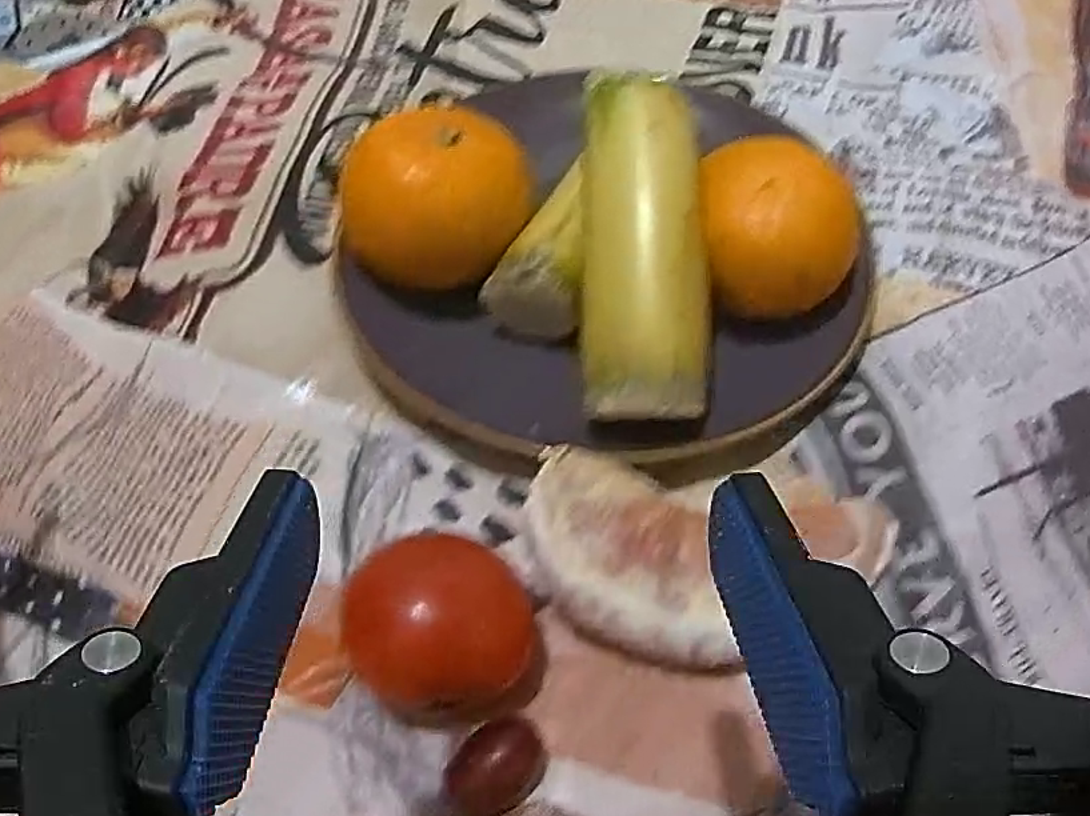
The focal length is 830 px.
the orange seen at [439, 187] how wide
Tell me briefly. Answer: Best guess: 6.5 cm.
